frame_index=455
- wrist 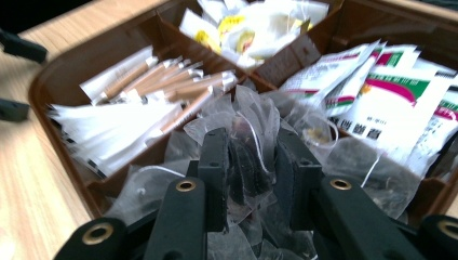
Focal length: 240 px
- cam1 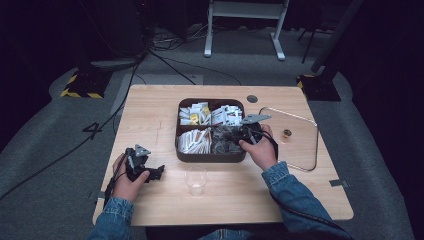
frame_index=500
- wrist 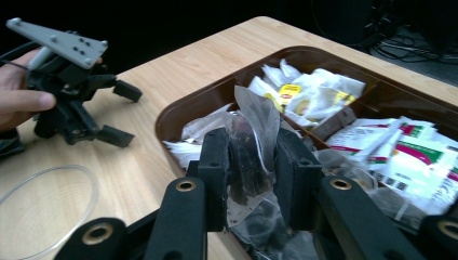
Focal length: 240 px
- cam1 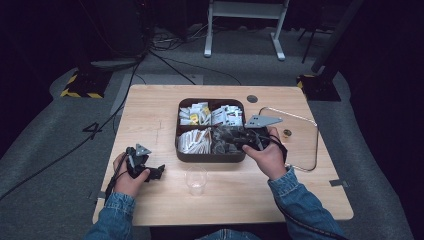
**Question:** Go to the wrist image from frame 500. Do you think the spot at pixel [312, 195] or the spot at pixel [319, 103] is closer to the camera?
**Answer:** spot at pixel [312, 195]

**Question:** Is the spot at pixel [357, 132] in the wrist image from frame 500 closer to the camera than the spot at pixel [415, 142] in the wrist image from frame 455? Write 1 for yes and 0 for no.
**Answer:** 0

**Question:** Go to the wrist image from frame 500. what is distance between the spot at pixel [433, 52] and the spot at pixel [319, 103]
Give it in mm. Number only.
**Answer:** 1811

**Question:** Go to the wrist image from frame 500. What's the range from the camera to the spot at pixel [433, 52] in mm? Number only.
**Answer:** 1520

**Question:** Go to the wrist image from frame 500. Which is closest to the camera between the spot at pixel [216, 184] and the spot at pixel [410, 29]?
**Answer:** spot at pixel [216, 184]

